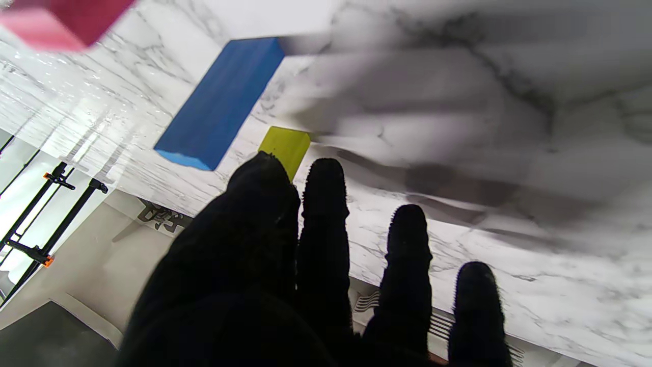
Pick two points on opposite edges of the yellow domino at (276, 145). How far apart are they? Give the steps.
True span ~ 2.0 cm
Edge pixels: (263, 139), (302, 158)
Span in the image = sqrt((302 - 263)**2 + (158 - 139)**2) = 43 px
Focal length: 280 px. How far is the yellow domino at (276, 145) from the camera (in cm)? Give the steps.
Depth = focal length * true span / span in the image = 280 * 2.0 / 43 = 13.0 cm
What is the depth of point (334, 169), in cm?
11.5
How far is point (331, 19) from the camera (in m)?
0.069
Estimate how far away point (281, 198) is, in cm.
8.8
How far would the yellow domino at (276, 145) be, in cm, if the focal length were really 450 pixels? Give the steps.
Depth = focal length * true span / span in the image = 450 * 2.0 / 43 = 20.9 cm
